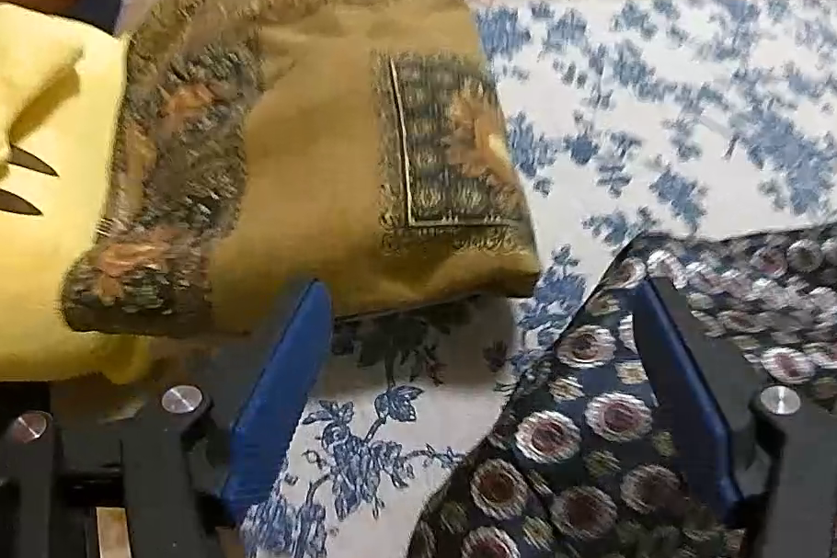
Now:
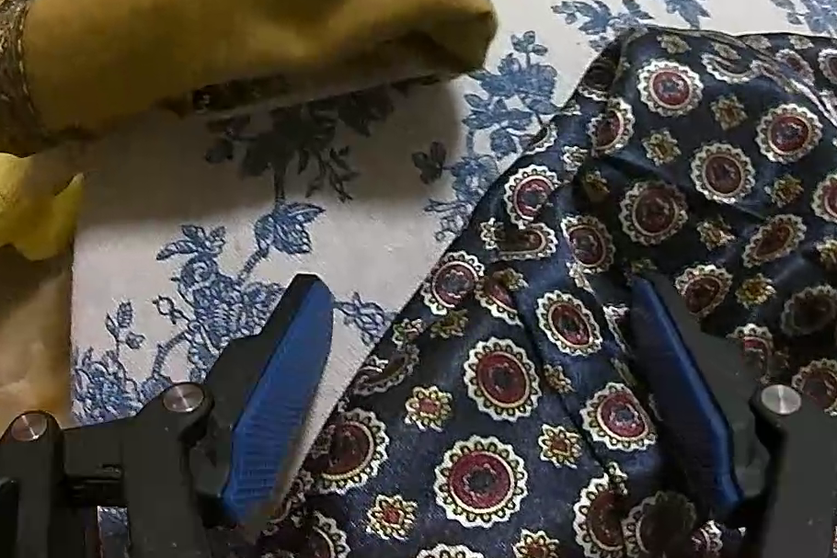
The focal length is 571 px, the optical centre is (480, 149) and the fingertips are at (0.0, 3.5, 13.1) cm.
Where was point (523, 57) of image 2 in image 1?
[561, 269]
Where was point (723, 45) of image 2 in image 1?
[709, 252]
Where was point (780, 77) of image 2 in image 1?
[747, 280]
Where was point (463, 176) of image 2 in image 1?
[518, 365]
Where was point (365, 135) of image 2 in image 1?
[447, 334]
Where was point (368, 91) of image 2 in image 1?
[449, 304]
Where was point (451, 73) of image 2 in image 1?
[510, 297]
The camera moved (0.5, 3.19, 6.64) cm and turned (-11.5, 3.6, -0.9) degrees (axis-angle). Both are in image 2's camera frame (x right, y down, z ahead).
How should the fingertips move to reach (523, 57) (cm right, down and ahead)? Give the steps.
Match in image 1: (561, 269)
Lens distortion: small
Corrected for the turn = (561, 269) rotated by (11.5, -3.6, 0.9) degrees = (522, 153)
Parallax in y = 153 − 57 = 96 px
Pixels from centre = 153 − 149 = 4 px
Depth = (focal length × move down − pixels from centre × move ahead) / parallax = (571 × 3.19 − 4 × 6.64) / 96 = (1821.49 − 26.56) / 96 = 1794.93 / 96 = 18.7 cm
Right of the camera = (x − centre x) × depth / focal length = (523 − 480) × 18.7 / 571 = 1.4 cm
Down from the camera = (y − centre y) × depth / focal length = (57 − 149) × 18.7 / 571 = -3.0 cm
Offset = (right, down, depth) − fingertips = (1.4, -3.0, 18.7) − (0.0, 3.5, 13.1) = (1.4, -6.5, 5.6) cm
Between the fingers? no
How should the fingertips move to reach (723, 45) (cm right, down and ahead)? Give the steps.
Match in image 1: (709, 252)
Lens distortion: too large to triangulate
Estimated depth ≈ 14.5 cm
Right of the camera ≈ 6.7 cm
Down from the camera ≈ -2.9 cm
Offset = (right, down, depth) − fingertips = (6.7, -2.9, 14.5) − (0.0, 3.5, 13.1) = (6.7, -6.4, 1.4) cm
Between the fingers? no
